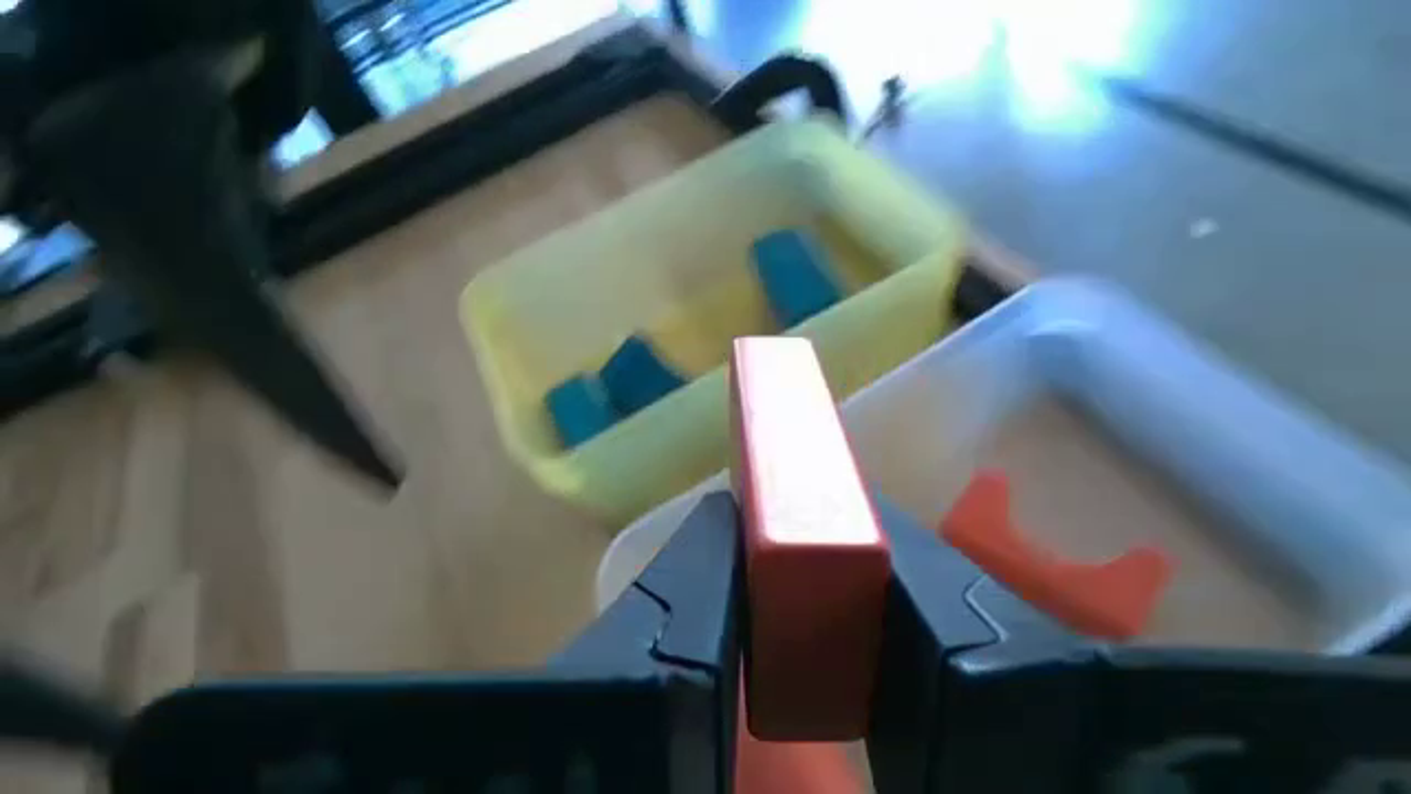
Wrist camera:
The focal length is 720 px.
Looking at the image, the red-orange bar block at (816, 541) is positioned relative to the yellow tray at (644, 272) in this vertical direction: down.
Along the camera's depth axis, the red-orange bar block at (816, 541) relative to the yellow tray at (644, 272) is closer.
